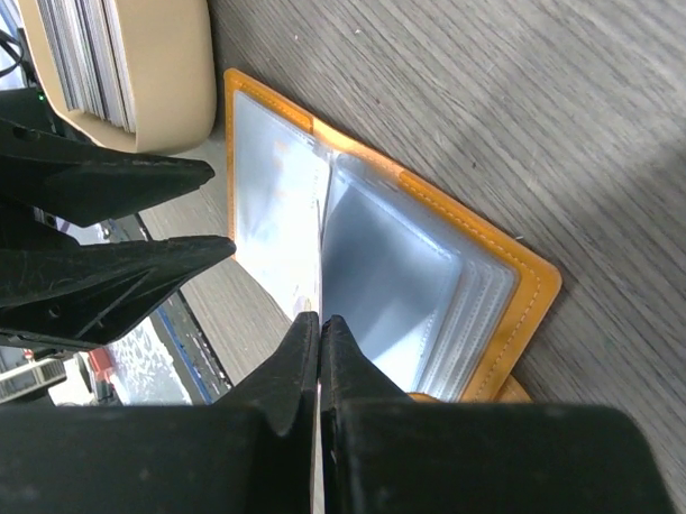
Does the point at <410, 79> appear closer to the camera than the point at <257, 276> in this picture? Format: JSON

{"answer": true}

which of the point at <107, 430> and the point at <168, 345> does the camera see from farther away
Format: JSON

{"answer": "point at <168, 345>"}

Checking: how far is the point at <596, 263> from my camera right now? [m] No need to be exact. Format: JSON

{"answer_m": 0.12}

